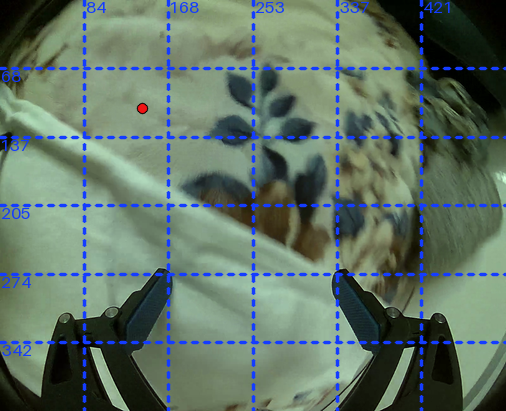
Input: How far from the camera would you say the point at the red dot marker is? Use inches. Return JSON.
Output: {"value_in": 3.6}
